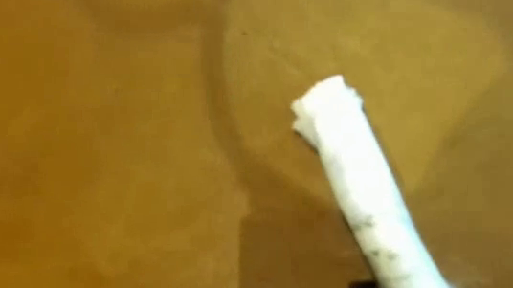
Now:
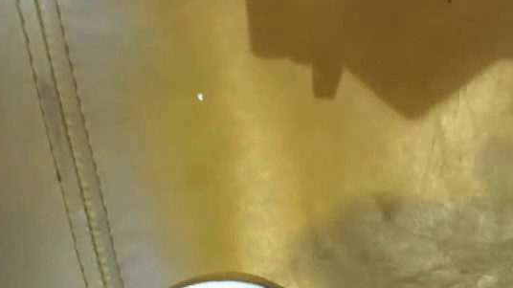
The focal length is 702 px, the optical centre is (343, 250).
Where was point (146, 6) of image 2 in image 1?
out of view
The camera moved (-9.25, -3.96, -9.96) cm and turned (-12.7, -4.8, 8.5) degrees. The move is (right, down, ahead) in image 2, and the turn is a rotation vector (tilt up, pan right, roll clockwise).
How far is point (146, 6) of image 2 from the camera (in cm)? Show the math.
In image 1: out of view, so can't triangulate
Estimated depth ≈ 24.8 cm
